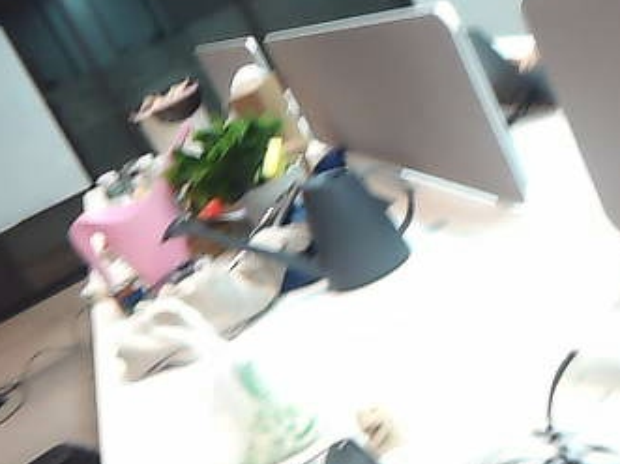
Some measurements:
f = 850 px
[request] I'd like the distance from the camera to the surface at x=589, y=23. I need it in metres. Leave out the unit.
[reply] 0.857
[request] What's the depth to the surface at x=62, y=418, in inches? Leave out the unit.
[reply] 140.3
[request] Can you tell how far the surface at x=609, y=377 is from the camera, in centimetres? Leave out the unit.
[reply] 80.1
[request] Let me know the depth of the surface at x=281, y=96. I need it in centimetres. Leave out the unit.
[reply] 239.9
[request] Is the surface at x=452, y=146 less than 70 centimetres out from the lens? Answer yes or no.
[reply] No.
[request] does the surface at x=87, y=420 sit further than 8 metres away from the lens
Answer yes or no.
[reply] No.
